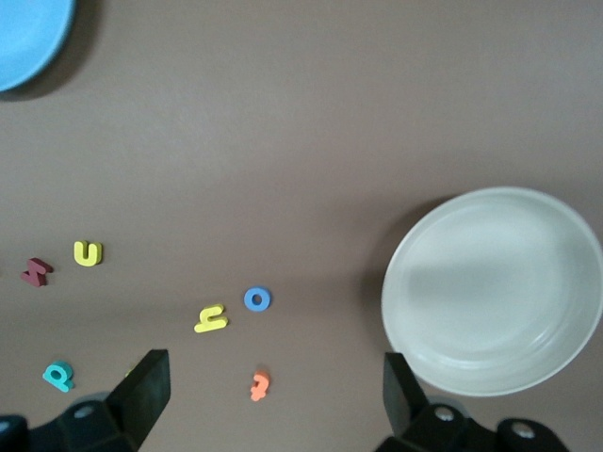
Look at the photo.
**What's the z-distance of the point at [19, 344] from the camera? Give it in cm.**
39.2

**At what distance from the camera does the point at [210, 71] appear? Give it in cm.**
32.6

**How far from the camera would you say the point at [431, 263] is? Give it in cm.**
34.0

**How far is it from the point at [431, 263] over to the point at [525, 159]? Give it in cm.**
12.4

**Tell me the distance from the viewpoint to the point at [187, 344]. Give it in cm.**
38.1

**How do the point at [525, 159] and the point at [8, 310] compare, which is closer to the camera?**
point at [525, 159]

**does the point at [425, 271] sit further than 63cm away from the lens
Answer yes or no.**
No

